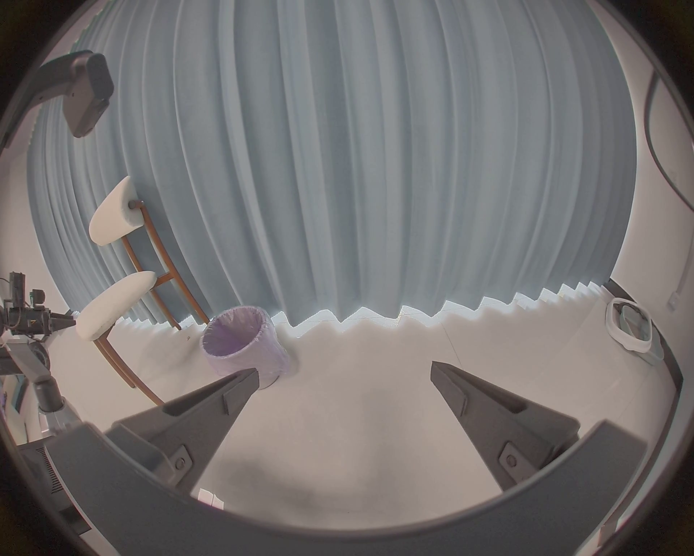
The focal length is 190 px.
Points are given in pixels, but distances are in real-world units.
Q: What is the distance between the point at column 369, row 353 and the point at column 399, row 271, measured point to point? No need to be exact.
A: Between the point at column 369, row 353 and the point at column 399, row 271, the distance is 330 millimetres.
Q: From where this photo was taken, how far away is the point at column 428, row 425? No need to be exact.
A: The point at column 428, row 425 is at a depth of 436 millimetres.
Q: Depth estimate for the point at column 399, row 271, please. No need to be exact.
A: The distance between the lens and the point at column 399, row 271 is 646 millimetres.
Q: 300 millimetres — is the point at column 250, row 247 closer than that to the camera?
A: Nope.
